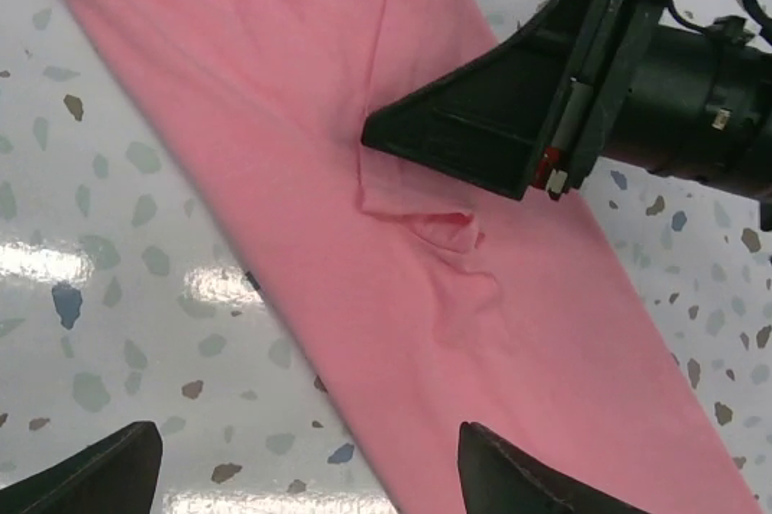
Measured left/right from the fingertips, the pink cloth at (445, 303) sits 0.071 m to the right.
In the gripper's forward direction, the gap from the tips to the pink cloth at (445, 303) measures 0.148 m.
